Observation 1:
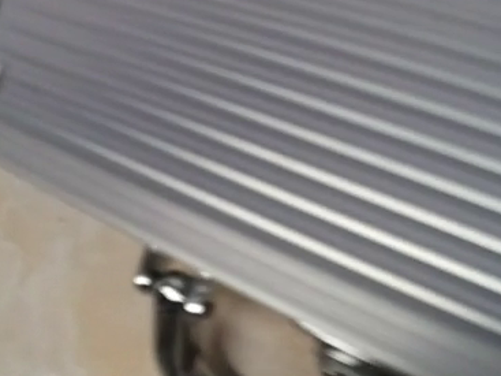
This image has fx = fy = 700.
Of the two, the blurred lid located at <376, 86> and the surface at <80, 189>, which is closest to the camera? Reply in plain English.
the blurred lid located at <376, 86>

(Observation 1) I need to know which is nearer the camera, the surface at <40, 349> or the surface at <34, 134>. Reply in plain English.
The surface at <34, 134>, it seems.

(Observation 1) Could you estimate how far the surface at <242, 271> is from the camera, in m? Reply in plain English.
Depth: 0.099m.

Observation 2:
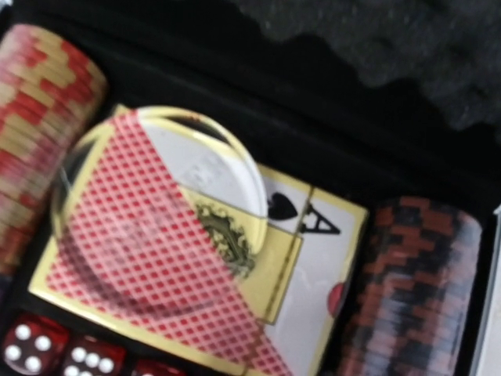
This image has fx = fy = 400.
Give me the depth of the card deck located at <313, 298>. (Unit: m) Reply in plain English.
0.122m or so.

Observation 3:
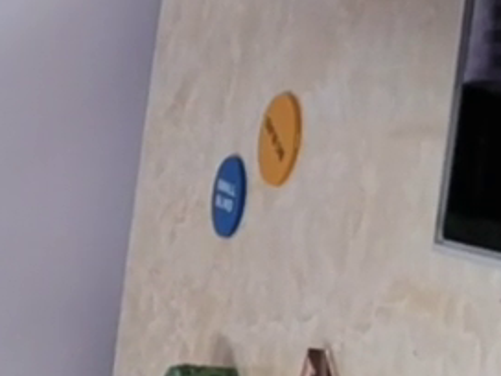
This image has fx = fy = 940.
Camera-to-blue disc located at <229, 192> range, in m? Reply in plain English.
0.557m from the camera.

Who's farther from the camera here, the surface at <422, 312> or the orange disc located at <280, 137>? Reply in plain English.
The orange disc located at <280, 137>.

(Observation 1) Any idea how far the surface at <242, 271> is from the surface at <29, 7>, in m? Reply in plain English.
Roughly 0.072m.

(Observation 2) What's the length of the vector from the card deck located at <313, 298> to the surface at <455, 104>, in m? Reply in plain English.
About 0.076m.

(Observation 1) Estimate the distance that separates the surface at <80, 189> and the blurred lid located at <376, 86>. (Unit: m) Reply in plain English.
The distance is about 0.053m.

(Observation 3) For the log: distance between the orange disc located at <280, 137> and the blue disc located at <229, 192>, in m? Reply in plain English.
Somewhere around 0.075m.

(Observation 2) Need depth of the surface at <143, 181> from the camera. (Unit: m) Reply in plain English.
Close to 0.120m.

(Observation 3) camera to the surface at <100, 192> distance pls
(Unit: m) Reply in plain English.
0.786m or so.

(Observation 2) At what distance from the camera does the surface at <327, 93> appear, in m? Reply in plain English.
0.124m or so.

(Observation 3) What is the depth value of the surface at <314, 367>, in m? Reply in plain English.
0.419m or so.

